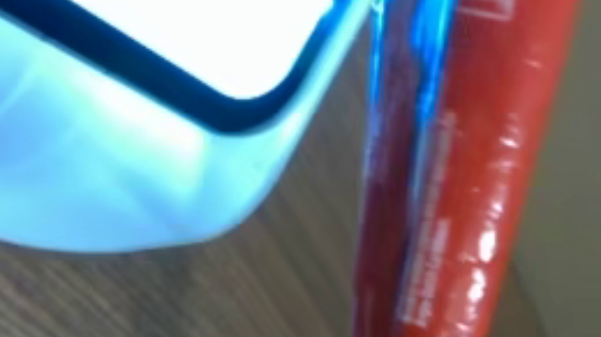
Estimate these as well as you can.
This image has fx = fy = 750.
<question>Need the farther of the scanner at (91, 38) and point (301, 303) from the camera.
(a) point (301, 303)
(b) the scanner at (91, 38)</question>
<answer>(a)</answer>
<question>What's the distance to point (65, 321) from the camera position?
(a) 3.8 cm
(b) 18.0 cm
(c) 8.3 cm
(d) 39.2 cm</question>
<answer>(b)</answer>
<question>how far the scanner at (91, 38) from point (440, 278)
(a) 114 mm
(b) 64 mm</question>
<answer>(b)</answer>
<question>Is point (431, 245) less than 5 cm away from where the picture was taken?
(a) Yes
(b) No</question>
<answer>(b)</answer>
